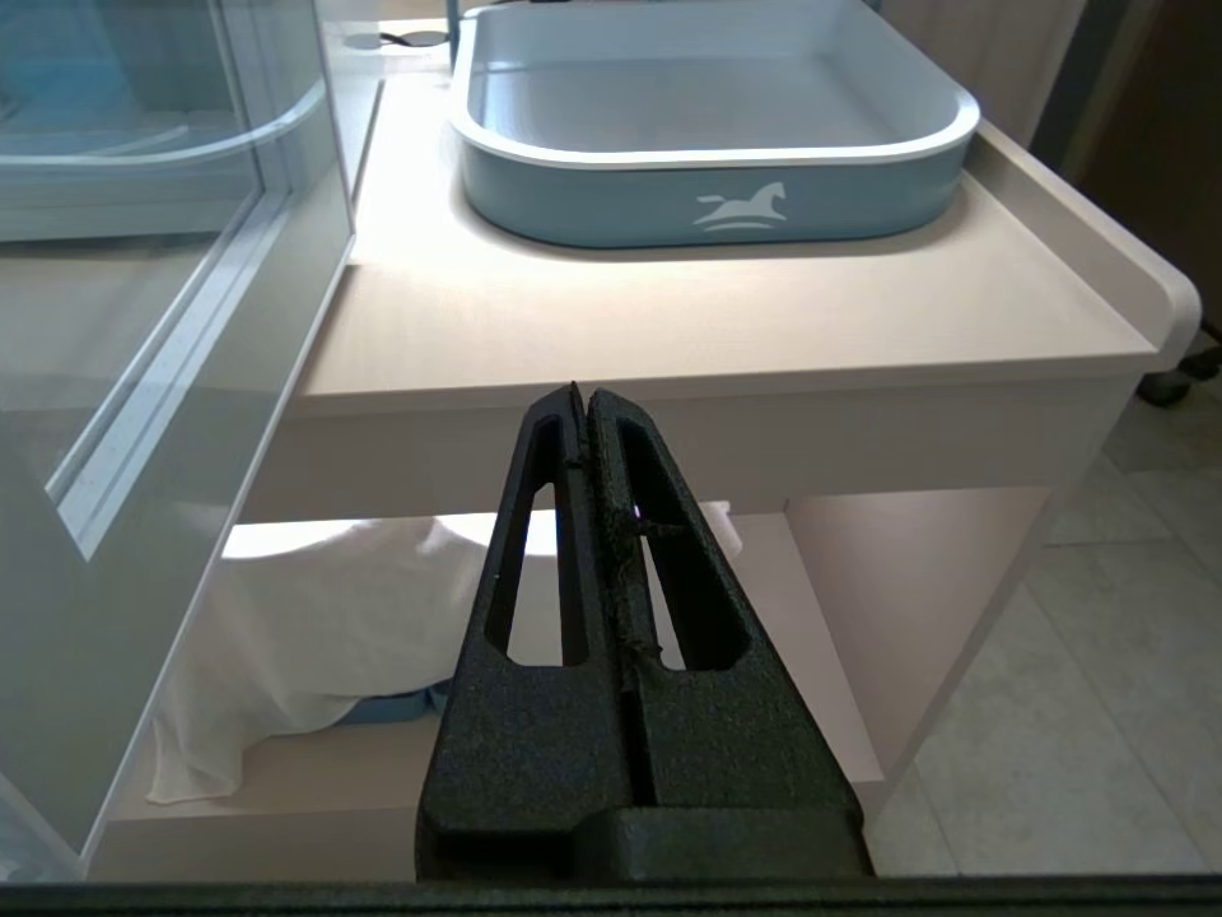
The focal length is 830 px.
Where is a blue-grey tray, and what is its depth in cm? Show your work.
Pixel: (718, 190)
Endpoints: (448, 124), (975, 124)
Apparent size = 975 - 448 = 527 px
True size: about 32.7 cm
Depth = focal length * true size / apparent size = 830 * 32.7 / 527 = 51.5 cm
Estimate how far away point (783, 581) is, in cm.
94.7
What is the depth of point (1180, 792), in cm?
116.3
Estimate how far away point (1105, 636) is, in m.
1.33
